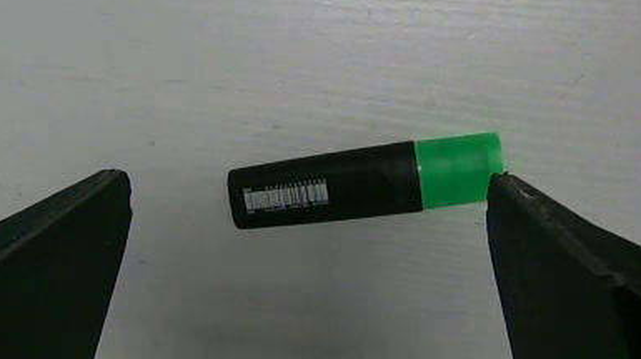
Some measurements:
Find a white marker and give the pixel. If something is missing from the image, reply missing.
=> missing
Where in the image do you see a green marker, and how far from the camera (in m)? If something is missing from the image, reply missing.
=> 367,181, 0.246 metres
